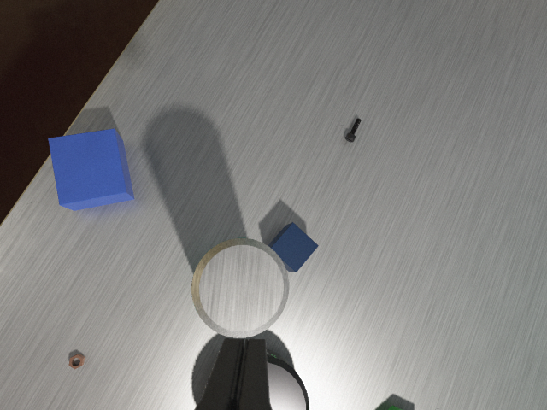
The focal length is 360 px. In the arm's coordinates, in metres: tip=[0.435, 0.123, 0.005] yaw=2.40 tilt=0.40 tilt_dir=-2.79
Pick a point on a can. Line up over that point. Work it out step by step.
Can: at (240, 288)
Where the gripper would land: (230, 319)
Gap right in the picture: about 0.005 m
Gap up in the picture: about 0.015 m
Picture right, in the arm's axes = (cos(yaw), sin(yaw)) = (cos(2.40), sin(2.40)) = (-0.737, 0.675)
Picture up, in the arm's axes = (-sin(yaw), cos(yaw)) = (-0.675, -0.737)
Move = gap right * picture right + gap up * picture up = 0.005 * (-0.737, 0.675) + 0.015 * (-0.675, -0.737) = (-0.014, -0.008) m
Target = tip + move = (0.435, 0.123) + (-0.014, -0.008) = (0.421, 0.115) m
Distance to move = sqrt((-0.014)^2 + (-0.008)^2) = 0.016 m
Lined up before the move (within 0.02 m)? 0.016 < 0.02, so yes
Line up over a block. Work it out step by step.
Block: at (293, 247)
Where the gripper would land: (230, 319)
Gap right in the picture: about 0.058 m
Gap up in the picture: about 0.043 m
Picture right, in the arm's axes = (cos(yaw), sin(yaw)) = (cos(2.40), sin(2.40)) = (-0.737, 0.675)
Picture up, in the arm's axes = (-sin(yaw), cos(yaw)) = (-0.675, -0.737)
Move = gap right * picture right + gap up * picture up = 0.058 * (-0.737, 0.675) + 0.043 * (-0.675, -0.737) = (-0.072, 0.007) m
Target = tip + move = (0.435, 0.123) + (-0.072, 0.007) = (0.363, 0.130) m
Distance to move = sqrt((-0.072)^2 + 0.007^2) = 0.072 m
Lined up before the move (within 0.02 m)? 0.072 >= 0.02, so no
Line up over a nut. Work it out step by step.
Nut: at (73, 364)
Where the gripper would land: (230, 319)
Gap right in the picture: about -0.114 m
Gap up in the picture: about -0.053 m
Picture right, in the arm's axes = (cos(yaw), sin(yaw)) = (cos(2.40), sin(2.40)) = (-0.737, 0.675)
Picture up, in the arm's axes = (-sin(yaw), cos(yaw)) = (-0.675, -0.737)
Move = gap right * picture right + gap up * picture up = -0.114 * (-0.737, 0.675) + (-0.053) * (-0.675, -0.737) = (0.120, -0.038) m
Target = tip + move = (0.435, 0.123) + (0.120, -0.038) = (0.555, 0.085) m
Distance to move = sqrt(0.120^2 + (-0.038)^2) = 0.126 m
Lined up before the move (within 0.02 m)? 0.126 >= 0.02, so no
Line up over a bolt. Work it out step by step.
Bolt: at (353, 131)
Where the gripper would land: (230, 319)
Gap right in the picture: about 0.125 m
Gap up in the picture: about 0.159 m
Picture right, in the arm's axes = (cos(yaw), sin(yaw)) = (cos(2.40), sin(2.40)) = (-0.737, 0.675)
Picture up, in the arm's axes = (-sin(yaw), cos(yaw)) = (-0.675, -0.737)
Move = gap right * picture right + gap up * picture up = 0.125 * (-0.737, 0.675) + 0.159 * (-0.675, -0.737) = (-0.199, -0.033) m
Target = tip + move = (0.435, 0.123) + (-0.199, -0.033) = (0.236, 0.090) m
Distance to move = sqrt((-0.199)^2 + (-0.033)^2) = 0.202 m
Lined up before the move (within 0.02 m)? 0.202 >= 0.02, so no
